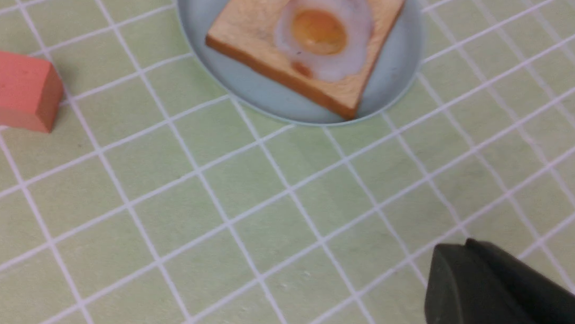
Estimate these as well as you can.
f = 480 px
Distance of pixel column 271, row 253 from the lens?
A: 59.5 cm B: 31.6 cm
B

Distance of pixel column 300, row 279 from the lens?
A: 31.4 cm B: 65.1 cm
A

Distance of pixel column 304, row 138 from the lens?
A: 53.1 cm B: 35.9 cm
B

